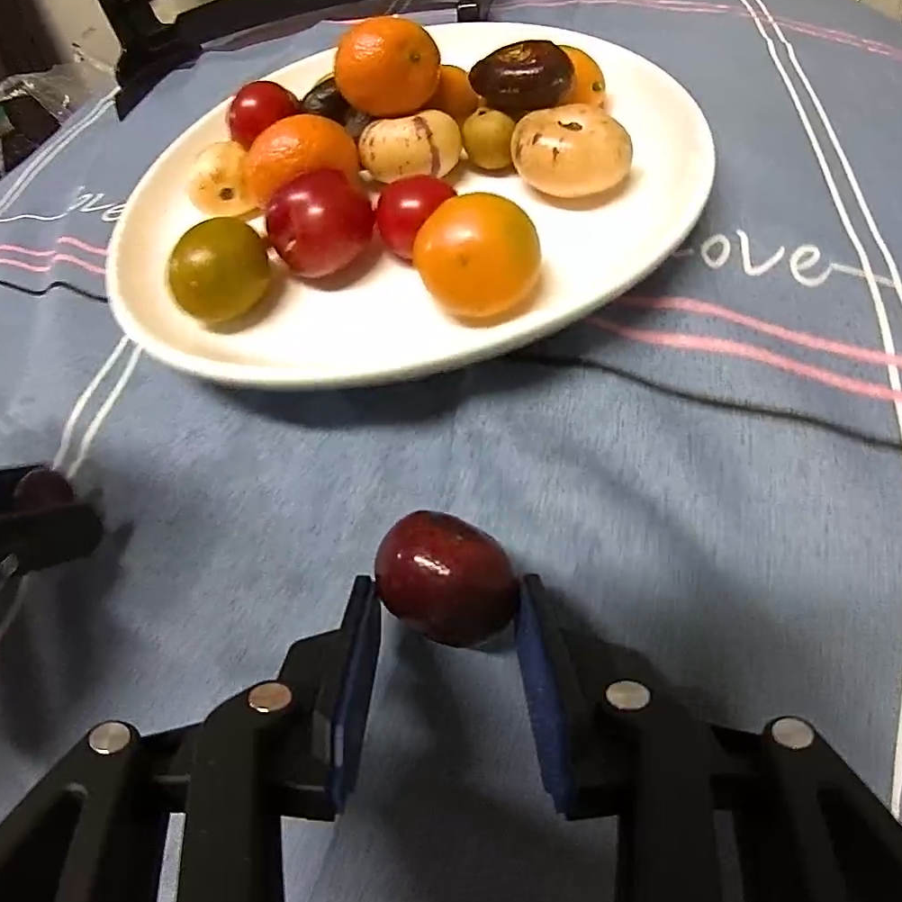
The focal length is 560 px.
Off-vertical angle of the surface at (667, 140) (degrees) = 47
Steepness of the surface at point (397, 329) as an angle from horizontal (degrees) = 2
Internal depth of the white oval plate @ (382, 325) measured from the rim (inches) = 1.1
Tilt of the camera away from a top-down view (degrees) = 30
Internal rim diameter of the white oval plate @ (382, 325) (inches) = 9.1
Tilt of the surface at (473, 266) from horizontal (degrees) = 54
